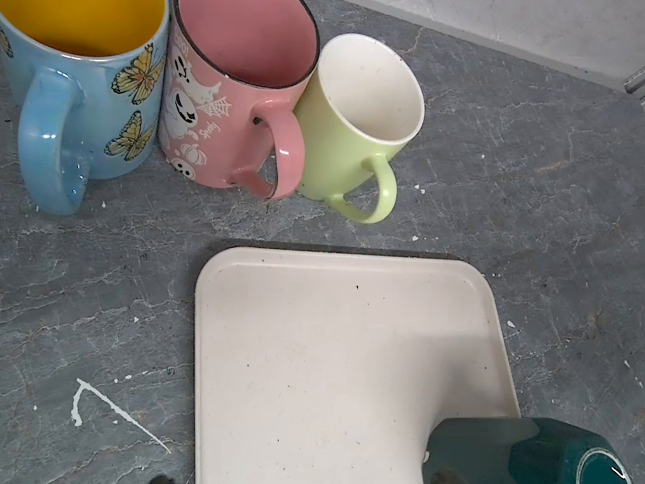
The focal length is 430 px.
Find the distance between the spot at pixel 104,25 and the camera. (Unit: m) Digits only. 0.267
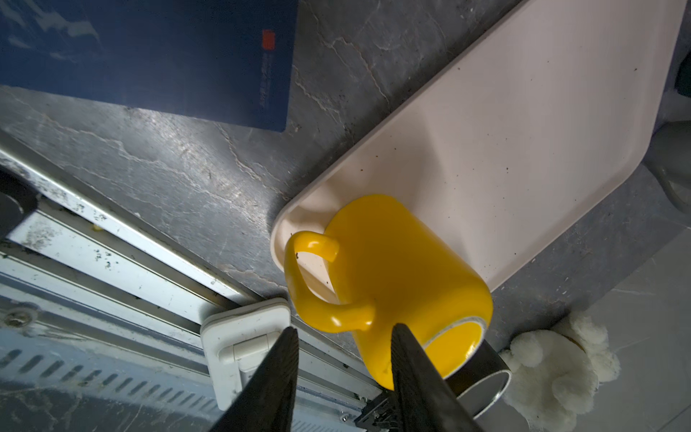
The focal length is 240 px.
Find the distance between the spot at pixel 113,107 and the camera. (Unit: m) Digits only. 0.115
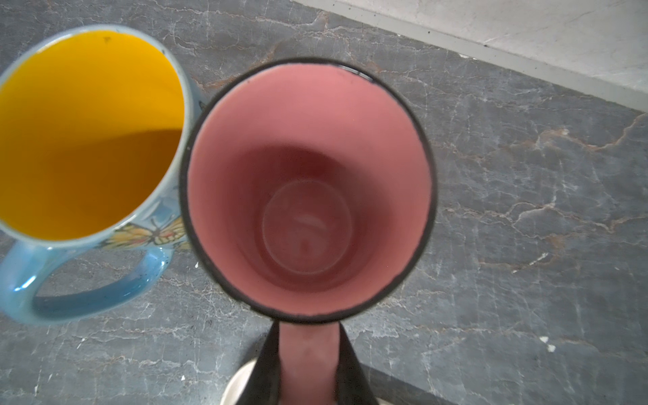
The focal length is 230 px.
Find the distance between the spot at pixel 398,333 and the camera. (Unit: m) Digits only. 0.177
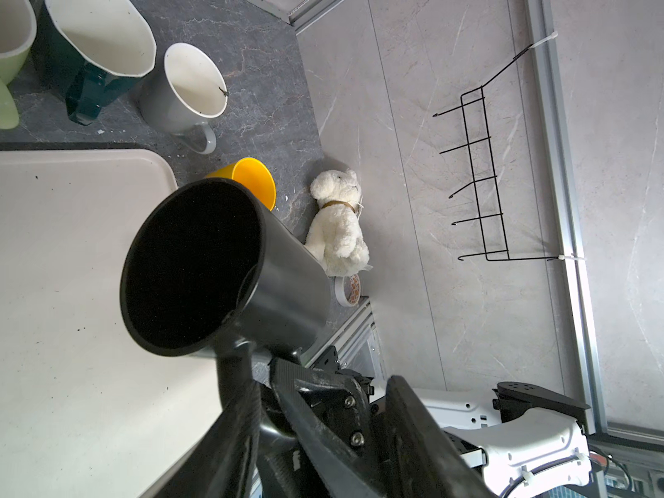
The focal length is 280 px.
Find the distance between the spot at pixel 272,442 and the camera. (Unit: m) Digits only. 0.124
